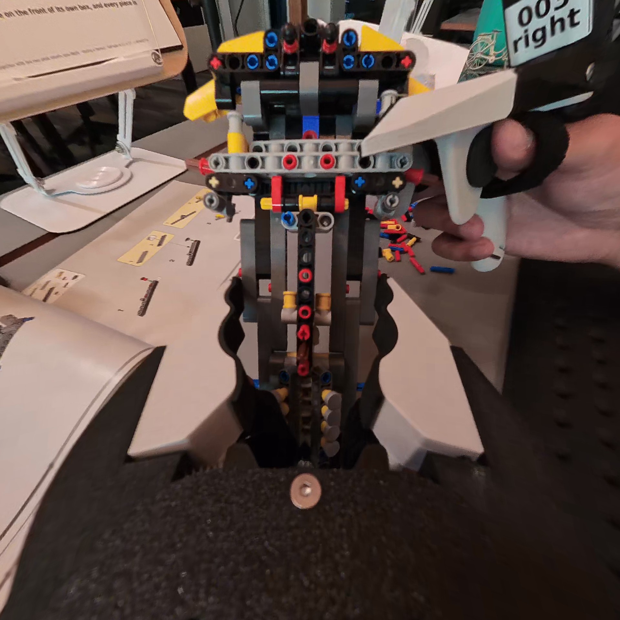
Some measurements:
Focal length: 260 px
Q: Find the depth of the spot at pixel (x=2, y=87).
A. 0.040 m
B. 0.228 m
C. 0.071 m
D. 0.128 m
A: B
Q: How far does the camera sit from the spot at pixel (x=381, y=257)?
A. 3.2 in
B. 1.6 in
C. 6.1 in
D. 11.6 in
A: D
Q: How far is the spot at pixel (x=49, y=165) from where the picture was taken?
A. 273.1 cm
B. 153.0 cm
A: B
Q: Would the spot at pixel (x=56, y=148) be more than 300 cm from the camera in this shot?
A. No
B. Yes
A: A
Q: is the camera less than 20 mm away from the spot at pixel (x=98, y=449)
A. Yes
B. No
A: B
